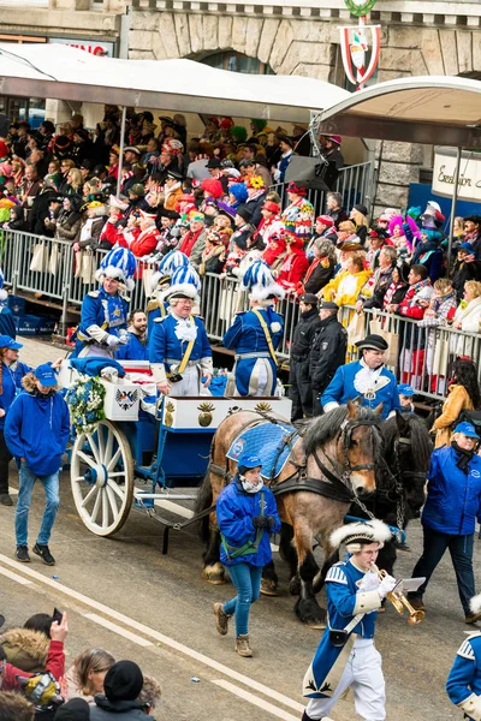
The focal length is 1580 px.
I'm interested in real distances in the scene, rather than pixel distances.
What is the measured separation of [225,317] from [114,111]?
9.60 meters

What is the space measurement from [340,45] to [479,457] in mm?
14362

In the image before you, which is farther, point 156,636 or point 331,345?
point 331,345

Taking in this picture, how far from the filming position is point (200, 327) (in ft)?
44.3

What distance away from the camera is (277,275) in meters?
18.7

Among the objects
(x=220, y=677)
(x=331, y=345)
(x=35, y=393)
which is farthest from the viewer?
(x=331, y=345)

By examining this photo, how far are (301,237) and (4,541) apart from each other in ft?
24.6

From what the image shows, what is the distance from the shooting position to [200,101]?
22.6 meters

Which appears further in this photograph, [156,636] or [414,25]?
[414,25]

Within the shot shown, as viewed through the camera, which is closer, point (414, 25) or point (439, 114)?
point (439, 114)

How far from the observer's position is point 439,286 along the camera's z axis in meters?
16.7

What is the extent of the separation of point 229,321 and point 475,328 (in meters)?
3.98

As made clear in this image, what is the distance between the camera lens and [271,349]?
1417cm

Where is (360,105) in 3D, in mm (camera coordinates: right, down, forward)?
(1356, -2897, 17906)

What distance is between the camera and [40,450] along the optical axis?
40.8 feet

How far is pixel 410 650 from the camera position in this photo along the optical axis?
11.2 m

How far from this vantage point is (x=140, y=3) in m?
31.1

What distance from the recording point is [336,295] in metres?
17.7

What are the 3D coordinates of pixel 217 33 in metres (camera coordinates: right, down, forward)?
(-0.44, -6.08, 29.33)

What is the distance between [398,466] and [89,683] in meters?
4.75

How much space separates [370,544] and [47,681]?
7.37 feet

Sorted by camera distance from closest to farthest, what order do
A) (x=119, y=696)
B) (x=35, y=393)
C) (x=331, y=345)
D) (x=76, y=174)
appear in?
(x=119, y=696) → (x=35, y=393) → (x=331, y=345) → (x=76, y=174)

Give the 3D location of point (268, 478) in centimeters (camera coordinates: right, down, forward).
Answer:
(21, 89, 1191)
